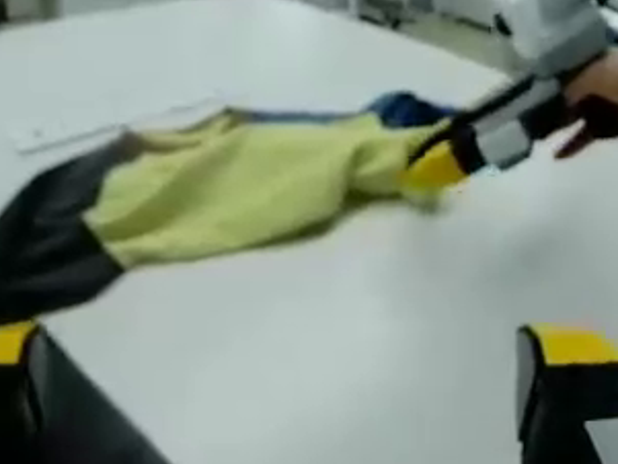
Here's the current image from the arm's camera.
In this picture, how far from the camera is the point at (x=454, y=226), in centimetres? ~34.3 centimeters
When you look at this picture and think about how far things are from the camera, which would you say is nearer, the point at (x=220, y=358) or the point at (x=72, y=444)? the point at (x=72, y=444)
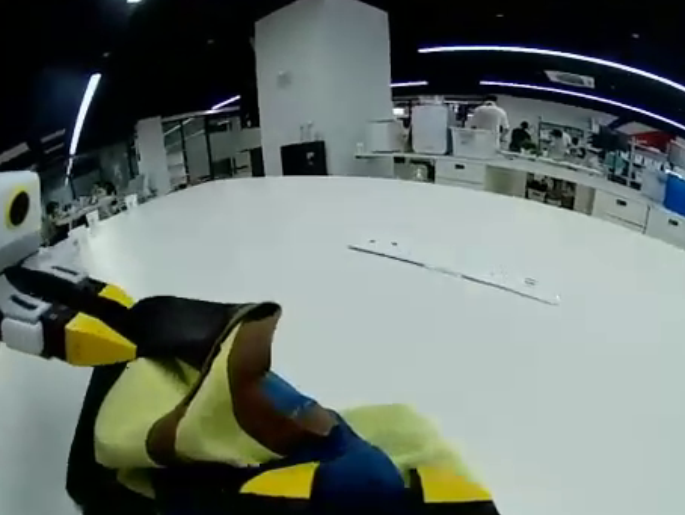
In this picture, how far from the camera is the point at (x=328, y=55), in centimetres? ~247.2 centimeters
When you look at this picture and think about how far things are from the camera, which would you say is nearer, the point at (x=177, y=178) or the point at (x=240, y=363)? the point at (x=240, y=363)
